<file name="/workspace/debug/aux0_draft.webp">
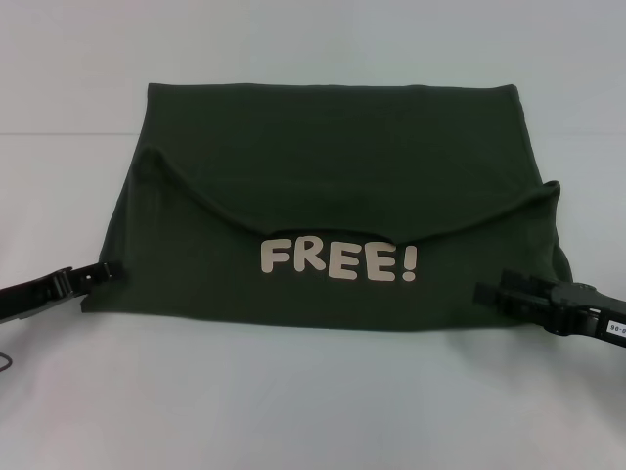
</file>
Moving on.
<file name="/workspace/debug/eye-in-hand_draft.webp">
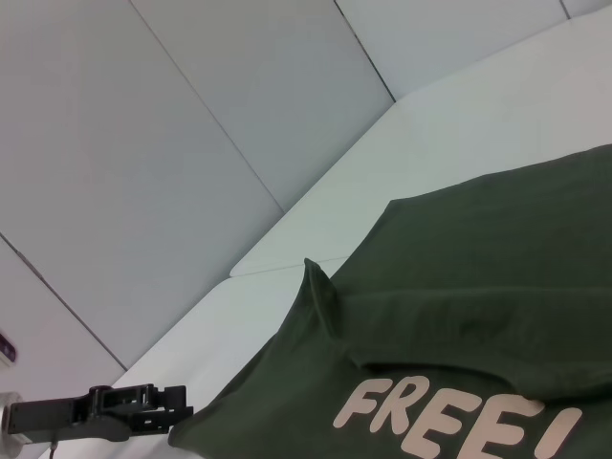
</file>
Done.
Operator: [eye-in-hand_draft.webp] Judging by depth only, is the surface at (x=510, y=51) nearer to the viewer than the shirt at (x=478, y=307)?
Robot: No.
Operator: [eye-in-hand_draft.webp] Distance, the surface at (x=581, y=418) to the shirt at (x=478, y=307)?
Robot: 144 mm.
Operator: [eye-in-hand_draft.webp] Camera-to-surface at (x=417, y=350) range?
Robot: 439 mm.
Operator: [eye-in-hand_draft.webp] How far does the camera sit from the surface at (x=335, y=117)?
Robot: 1169 mm.
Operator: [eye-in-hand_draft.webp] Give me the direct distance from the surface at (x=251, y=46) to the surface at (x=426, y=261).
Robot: 658 mm.
